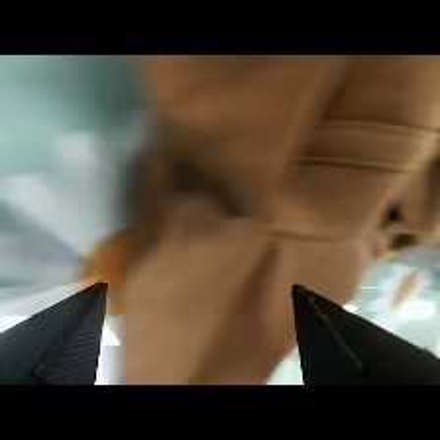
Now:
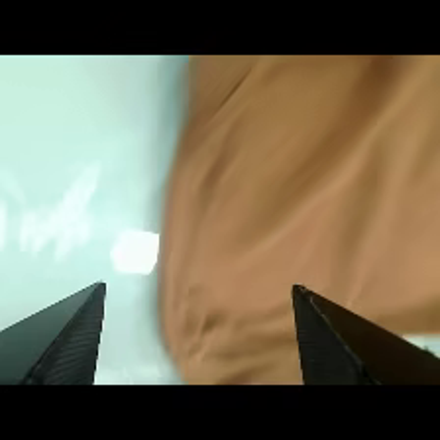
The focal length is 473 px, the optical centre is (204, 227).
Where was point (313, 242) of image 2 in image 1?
[173, 278]
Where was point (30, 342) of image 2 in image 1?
on the gripper
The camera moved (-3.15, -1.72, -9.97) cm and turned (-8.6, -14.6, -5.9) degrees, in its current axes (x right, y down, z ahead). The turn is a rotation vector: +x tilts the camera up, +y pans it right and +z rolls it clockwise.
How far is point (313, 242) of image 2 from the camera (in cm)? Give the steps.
Same point in image 1: (173, 278)
Lens distortion: small
With the camera's turn undone = (173, 278) rotated by (8.6, 14.6, 5.9) degrees = (293, 210)
Parallax in y = 210 − 242 = -32 px
Pixels from centre = 210 − 227 = -17 px
Depth = (focal length × move down − pixels from centre × move ahead) ÷ parallax = (473 × (-1.72) − (-17) × (-9.97)) ÷ (-32) = (-813.56 − 169.49) ÷ (-32) = -983.05 ÷ (-32) = 30.7 cm
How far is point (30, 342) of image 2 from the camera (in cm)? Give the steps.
Same point in image 1: it moves with the camera, so can't triangulate
Depth by eye ≈ 7.9 cm
